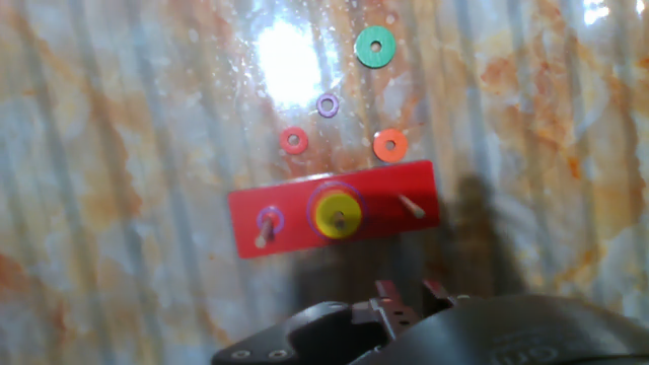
**Can the camera see the yellow Hanoi block right now?**
Yes.

